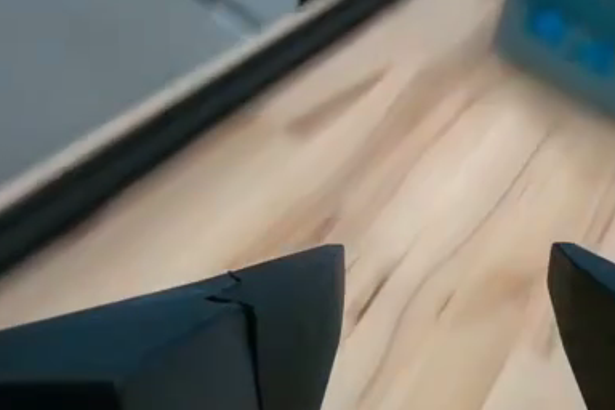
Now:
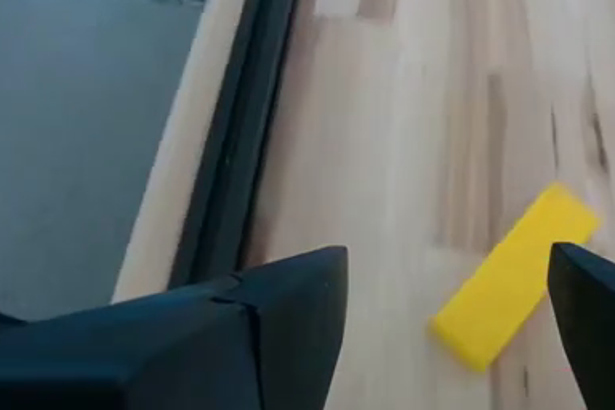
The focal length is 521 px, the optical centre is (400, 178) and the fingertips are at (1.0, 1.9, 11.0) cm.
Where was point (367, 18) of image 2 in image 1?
[289, 132]
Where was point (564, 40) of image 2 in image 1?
[408, 222]
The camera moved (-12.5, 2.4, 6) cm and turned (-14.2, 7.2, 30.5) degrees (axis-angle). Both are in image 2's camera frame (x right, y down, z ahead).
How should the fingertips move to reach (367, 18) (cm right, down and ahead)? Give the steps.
Same point in image 1: (289, 132)
Lens distortion: small
Without the rotation = (289, 132) rotated by (14.2, -7.2, -30.5) degrees = (171, 86)
Shift in x = 171 - 367 = -196 px
Pixels from centre = 171 - 400 = -229 px
Depth = (focal length * move right - pixels from centre * move ahead) / shift = (521 * (-12.5) - (-229) * 6) / (-196) = (-6512.5 - (-1374)) / (-196) = -5138.5 / (-196) = 26.2 cm
Right of the camera = (x - centre x) * depth / focal length = (367 - 400) * 26.2 / 521 = -1.7 cm
Down from the camera = (y - centre y) * depth / focal length = (18 - 178) * 26.2 / 521 = -8.0 cm
Offset = (right, down, depth) - fingertips = (-1.7, -8.0, 26.2) - (1.0, 1.9, 11.0) = (-2.7, -9.9, 15.2) cm
Would the fingertips close on that exact spot? no
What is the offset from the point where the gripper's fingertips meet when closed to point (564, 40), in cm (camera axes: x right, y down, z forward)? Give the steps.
Same point in image 1: (408, 222)
Lens distortion: small
Without the rotation = (408, 222) rotated by (14.2, -7.2, -30.5) degrees = (332, 105)
Shift in x = 332 - 564 = -232 px
Pixels from centre = 332 - 400 = -68 px
Depth = (focal length * move right - pixels from centre * move ahead) / shift = (521 * (-12.5) - (-68) * 6) / (-232) = (-6512.5 - (-408)) / (-232) = -6104.5 / (-232) = 26.3 cm
Right of the camera = (x - centre x) * depth / focal length = (564 - 400) * 26.3 / 521 = 8.3 cm
Down from the camera = (y - centre y) * depth / focal length = (40 - 178) * 26.3 / 521 = -7.0 cm
Offset = (right, down, depth) - fingertips = (8.3, -7.0, 26.3) - (1.0, 1.9, 11.0) = (7.3, -8.9, 15.3) cm
Would the fingertips close on that exact spot? no
